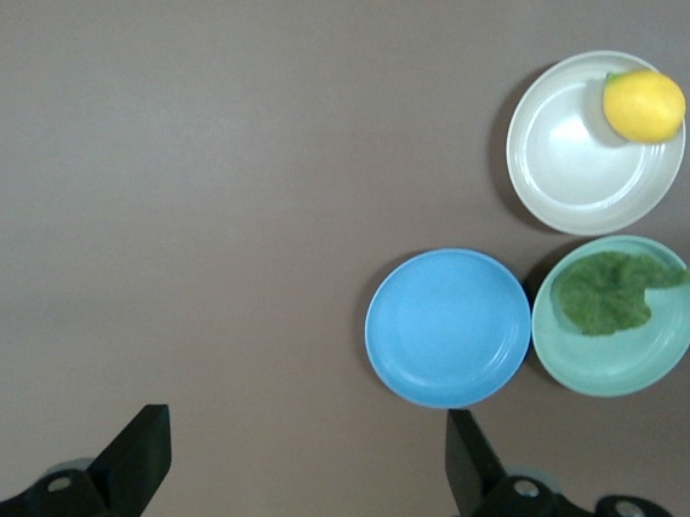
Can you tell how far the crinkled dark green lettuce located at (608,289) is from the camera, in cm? About 56.5 centimetres from the camera.
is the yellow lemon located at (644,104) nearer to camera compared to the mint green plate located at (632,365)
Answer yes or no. Yes
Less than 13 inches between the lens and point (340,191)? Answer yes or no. No
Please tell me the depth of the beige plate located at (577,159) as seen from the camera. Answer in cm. 53.8 centimetres, roughly.
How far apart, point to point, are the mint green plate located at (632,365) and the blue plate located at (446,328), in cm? Straight line: 23.6 centimetres.
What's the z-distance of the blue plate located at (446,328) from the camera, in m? 0.578 metres.
